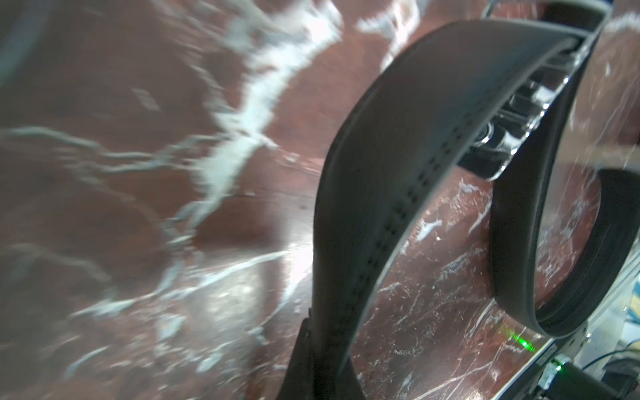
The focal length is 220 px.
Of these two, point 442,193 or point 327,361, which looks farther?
point 442,193

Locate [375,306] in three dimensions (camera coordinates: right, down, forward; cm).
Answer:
(4.0, 7.3, 16.3)

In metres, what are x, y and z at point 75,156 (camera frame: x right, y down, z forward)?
(-0.087, -0.014, 0.080)

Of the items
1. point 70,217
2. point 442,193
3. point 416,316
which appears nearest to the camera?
point 70,217

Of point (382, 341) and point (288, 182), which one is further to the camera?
point (382, 341)

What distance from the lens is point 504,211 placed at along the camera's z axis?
182mm

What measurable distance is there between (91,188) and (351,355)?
0.177 metres

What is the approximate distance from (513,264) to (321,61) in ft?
0.725

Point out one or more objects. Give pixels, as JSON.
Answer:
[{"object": "belt", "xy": [381, 173]}]

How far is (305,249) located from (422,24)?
0.131 metres

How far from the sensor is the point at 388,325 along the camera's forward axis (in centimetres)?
17.4

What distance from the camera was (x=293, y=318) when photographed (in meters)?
0.136

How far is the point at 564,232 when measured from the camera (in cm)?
26.2

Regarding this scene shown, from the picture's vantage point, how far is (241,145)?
0.100m

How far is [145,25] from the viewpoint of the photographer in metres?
0.078

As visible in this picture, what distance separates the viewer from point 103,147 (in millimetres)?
82

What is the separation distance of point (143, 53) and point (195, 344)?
124 millimetres

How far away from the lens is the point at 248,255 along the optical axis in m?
0.115
